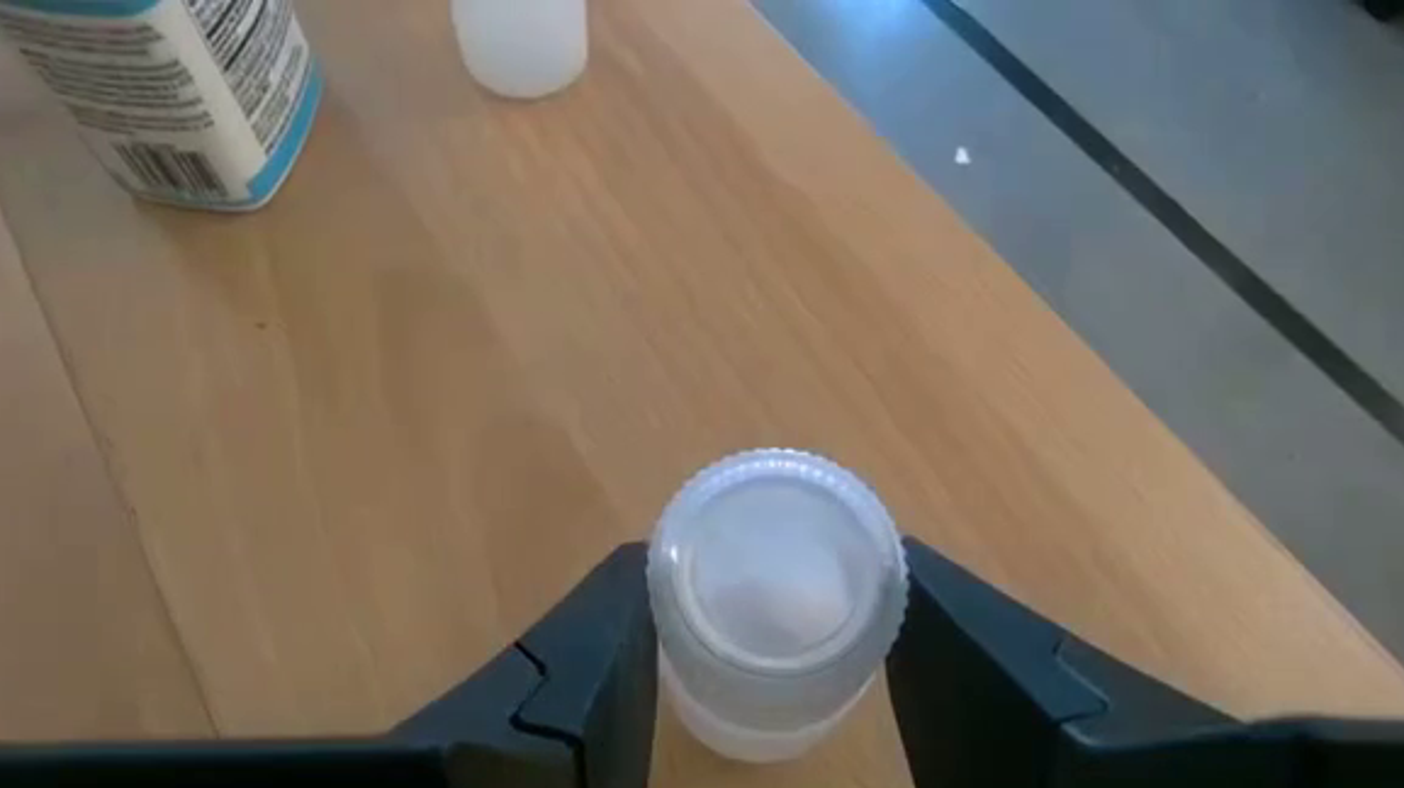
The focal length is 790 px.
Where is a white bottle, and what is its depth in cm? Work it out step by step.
Position in the image: (521, 37)
Edges: (461, 49), (585, 49)
Size in pixels = 585 - 461 = 124 px
Actual size ~ 3.2 cm
Depth = focal length * actual size / size in pixels = 790 * 3.2 / 124 = 20.4 cm
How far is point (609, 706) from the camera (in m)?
0.071
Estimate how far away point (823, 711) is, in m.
0.096
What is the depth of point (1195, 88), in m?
1.740
